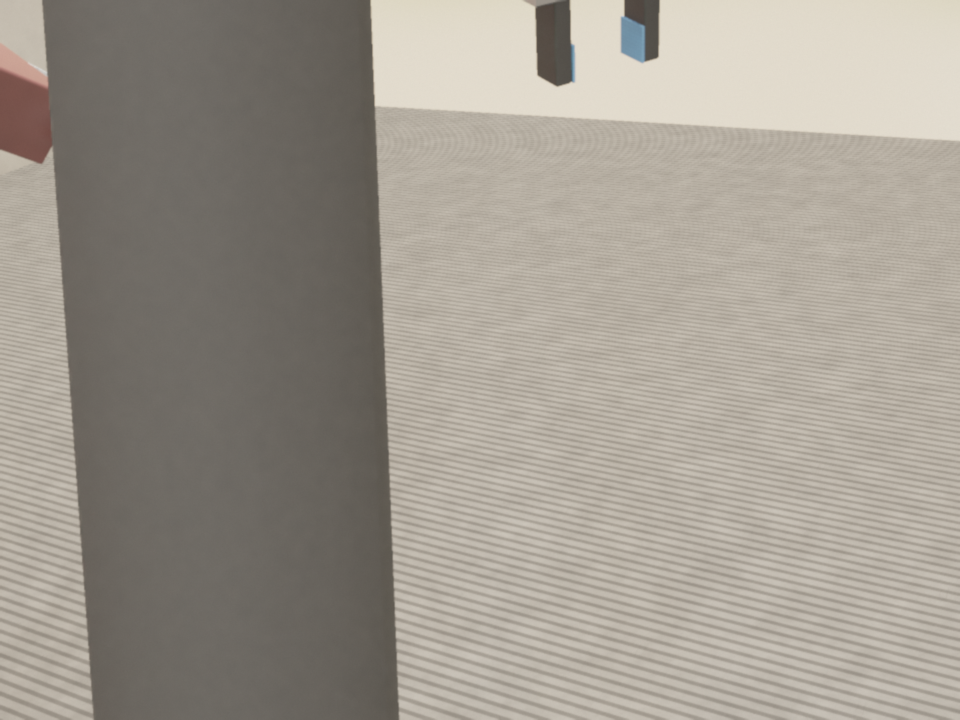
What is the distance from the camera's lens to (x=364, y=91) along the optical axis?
0.275 meters

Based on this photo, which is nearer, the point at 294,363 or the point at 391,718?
the point at 294,363

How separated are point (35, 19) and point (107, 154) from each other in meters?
5.401

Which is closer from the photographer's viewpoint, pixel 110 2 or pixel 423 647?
pixel 110 2

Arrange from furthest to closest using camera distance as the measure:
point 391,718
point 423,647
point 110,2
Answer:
1. point 423,647
2. point 391,718
3. point 110,2

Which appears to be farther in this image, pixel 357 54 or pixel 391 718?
pixel 391 718

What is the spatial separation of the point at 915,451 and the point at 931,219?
4.472 feet

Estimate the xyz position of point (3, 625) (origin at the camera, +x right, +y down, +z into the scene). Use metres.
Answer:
(-0.738, 0.411, 2.385)

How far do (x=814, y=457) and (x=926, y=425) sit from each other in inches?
9.35

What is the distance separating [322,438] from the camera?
269 mm

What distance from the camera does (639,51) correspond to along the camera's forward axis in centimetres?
61.9

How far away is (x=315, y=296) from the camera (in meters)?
0.265

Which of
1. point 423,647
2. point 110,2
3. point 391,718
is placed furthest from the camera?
point 423,647

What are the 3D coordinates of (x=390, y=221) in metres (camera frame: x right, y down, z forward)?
(-0.249, -0.386, 4.290)

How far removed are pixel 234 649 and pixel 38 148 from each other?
1.290ft

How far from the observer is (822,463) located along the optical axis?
104.38 inches

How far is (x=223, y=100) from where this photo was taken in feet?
0.831

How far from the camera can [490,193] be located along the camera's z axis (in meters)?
4.469

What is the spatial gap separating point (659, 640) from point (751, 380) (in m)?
0.952

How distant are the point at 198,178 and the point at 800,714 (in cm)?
185.6

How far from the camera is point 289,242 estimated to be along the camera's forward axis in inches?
10.28

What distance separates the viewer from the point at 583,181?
177.15 inches

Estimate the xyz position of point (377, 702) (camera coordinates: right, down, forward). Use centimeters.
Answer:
(-1.9, 6.4, 28.6)
